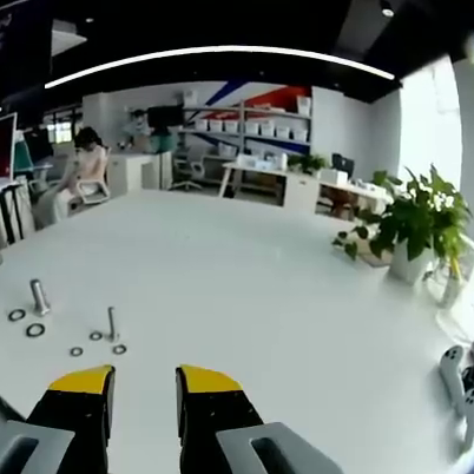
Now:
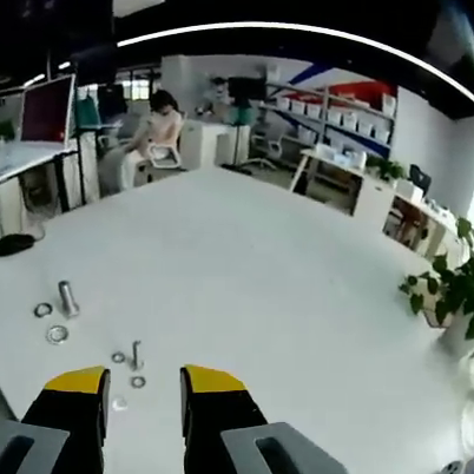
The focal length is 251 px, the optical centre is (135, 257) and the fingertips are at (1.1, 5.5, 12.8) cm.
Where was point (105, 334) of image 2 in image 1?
[79, 320]
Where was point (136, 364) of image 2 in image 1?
[113, 336]
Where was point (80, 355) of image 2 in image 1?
[60, 343]
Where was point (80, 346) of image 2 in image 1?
[58, 335]
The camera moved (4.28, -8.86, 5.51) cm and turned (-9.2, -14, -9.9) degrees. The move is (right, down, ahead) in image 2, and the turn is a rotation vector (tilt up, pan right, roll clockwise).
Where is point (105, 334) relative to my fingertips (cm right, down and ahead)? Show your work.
Same point in image 1: (79, 320)
Lens distortion: small
Corrected for the turn = (79, 320) rotated by (9.2, 14, 9.9) degrees = (136, 273)
Shift in y = 273 - 334 = -61 px
Pixels from centre = 273 - 257 = 16 px
Depth = (focal length × move down - pixels from centre × move ahead) / shift = (251 × (-8.86) - 16 × 5.51) / (-61) = (-2223.86 - 88.16) / (-61) = -2312.02 / (-61) = 37.9 cm
Right of the camera ≈ -4.8 cm
Down from the camera ≈ 12.1 cm
Offset = (right, down, depth) - fingertips = (-4.8, 12.1, 37.9) - (1.1, 5.5, 12.8) = (-5.9, 6.6, 25.1) cm
Between the fingers? no
